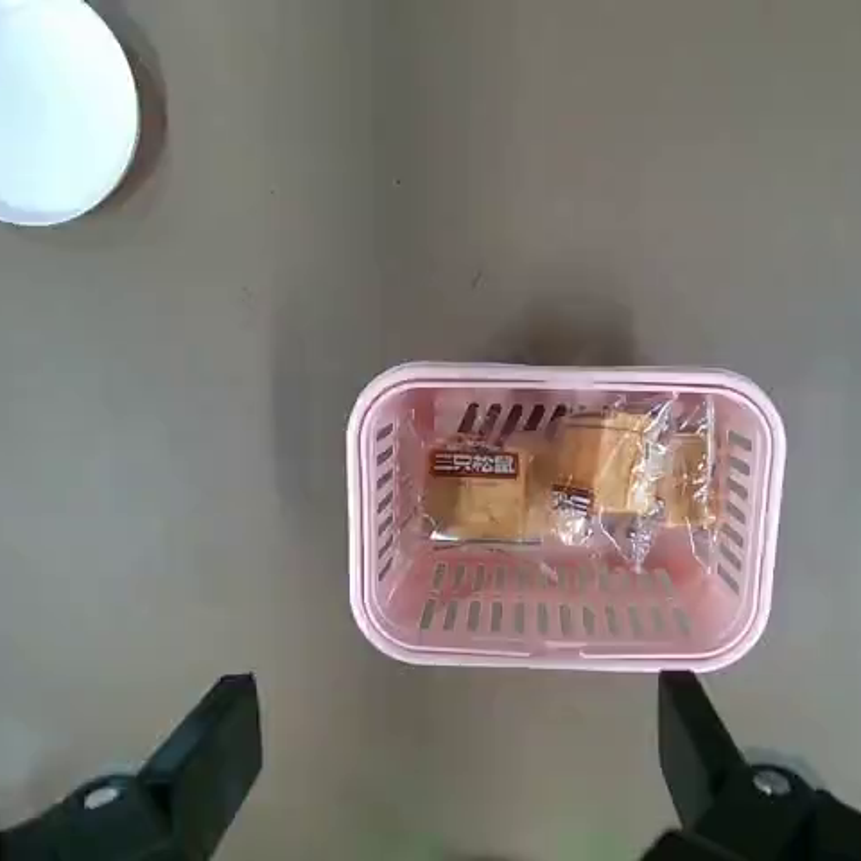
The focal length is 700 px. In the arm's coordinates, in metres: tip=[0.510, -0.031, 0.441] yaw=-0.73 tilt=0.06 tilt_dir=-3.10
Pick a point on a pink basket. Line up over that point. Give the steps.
Pink basket: pixel (470, 605)
Going straight down, the gripper lands at: (515, 418)
Error right in the image: about -0.031 m
Error up in the image: about -0.130 m
Image right, in the arm's axes = (cos(yaw), sin(yaw)) = (cos(-0.73), sin(-0.73)) = (0.745, -0.667)
Image up, in the arm's axes = (-sin(yaw), cos(yaw)) = (0.667, 0.745)
Move = error right * image right + error up * image up = -0.031 * (0.745, -0.667) + (-0.130) * (0.667, 0.745) = (-0.110, -0.076) m
Goal = tip + move = (0.510, -0.031) + (-0.110, -0.076) = (0.400, -0.107) m
Distance to move = sqrt((-0.110)^2 + (-0.076)^2) = 0.134 m
Lined up to begin with (within 0.02 m)? 0.134 >= 0.02, so no
